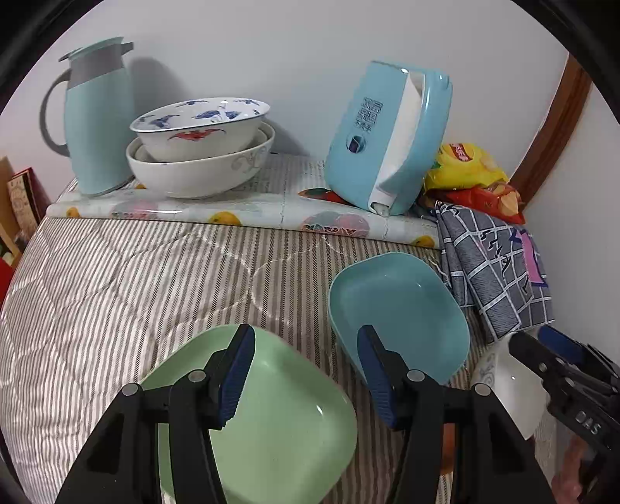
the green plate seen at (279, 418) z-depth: 152 mm
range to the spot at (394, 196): 275 mm
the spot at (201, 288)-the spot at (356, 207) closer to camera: the spot at (201, 288)
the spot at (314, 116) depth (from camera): 334 mm
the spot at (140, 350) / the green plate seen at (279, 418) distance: 134 mm
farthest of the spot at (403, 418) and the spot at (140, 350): the spot at (140, 350)
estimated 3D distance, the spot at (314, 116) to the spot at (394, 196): 197 mm
